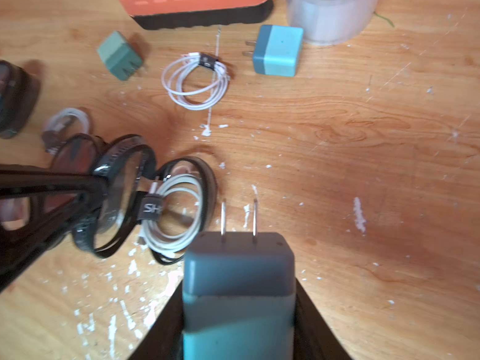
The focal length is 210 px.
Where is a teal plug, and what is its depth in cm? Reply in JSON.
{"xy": [122, 61], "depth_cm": 27.1}
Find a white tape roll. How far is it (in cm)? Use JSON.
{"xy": [331, 20], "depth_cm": 20.2}
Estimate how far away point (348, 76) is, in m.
0.216
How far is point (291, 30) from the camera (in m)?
0.212
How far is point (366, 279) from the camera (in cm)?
17.6
